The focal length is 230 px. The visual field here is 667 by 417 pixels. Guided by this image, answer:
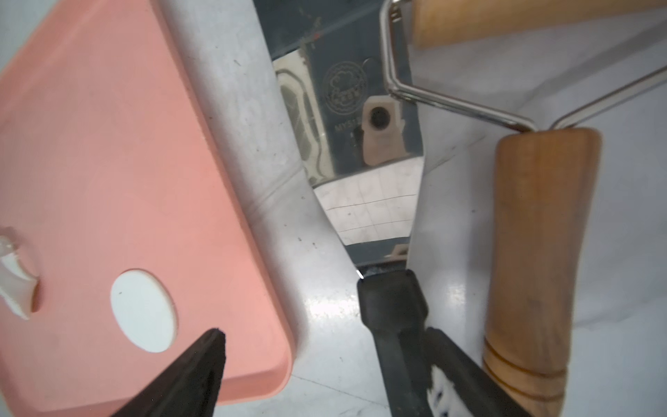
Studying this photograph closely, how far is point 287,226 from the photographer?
0.470 feet

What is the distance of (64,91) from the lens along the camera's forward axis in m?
0.177

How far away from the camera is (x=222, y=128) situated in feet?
0.473

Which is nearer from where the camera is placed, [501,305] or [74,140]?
[501,305]

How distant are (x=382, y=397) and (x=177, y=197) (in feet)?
0.589

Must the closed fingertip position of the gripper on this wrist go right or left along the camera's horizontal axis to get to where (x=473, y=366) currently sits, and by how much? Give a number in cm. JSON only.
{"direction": "right", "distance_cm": 4.5}

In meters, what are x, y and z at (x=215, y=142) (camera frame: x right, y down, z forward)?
(-0.070, -0.039, 0.147)

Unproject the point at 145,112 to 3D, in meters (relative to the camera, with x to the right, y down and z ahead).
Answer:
(-0.122, -0.061, 0.158)

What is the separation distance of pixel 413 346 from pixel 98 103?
0.252 meters

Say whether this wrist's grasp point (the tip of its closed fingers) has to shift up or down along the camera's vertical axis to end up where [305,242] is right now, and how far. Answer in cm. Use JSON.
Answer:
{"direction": "up", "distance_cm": 3.2}

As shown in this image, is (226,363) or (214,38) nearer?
(214,38)

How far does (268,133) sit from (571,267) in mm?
147

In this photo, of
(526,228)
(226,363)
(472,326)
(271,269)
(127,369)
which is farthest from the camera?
(127,369)

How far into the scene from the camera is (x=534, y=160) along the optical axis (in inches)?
3.29

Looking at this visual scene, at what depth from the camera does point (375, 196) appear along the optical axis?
0.112 meters

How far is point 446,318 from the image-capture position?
126mm

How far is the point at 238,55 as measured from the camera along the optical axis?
0.135 meters

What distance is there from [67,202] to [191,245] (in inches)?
4.99

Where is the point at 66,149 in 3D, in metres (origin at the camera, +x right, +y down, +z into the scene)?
(-0.206, -0.044, 0.185)

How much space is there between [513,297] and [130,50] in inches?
9.88

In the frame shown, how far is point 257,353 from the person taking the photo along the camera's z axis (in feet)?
0.537

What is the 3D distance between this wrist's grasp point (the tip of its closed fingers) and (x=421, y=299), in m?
0.047

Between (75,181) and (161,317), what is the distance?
0.123 m

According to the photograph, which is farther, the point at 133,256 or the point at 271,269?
the point at 133,256

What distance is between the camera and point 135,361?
0.642 feet

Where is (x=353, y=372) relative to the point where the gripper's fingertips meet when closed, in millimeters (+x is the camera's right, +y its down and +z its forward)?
(16, 44, 51)

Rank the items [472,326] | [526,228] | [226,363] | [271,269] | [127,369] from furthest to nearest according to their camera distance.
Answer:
[127,369]
[226,363]
[271,269]
[472,326]
[526,228]
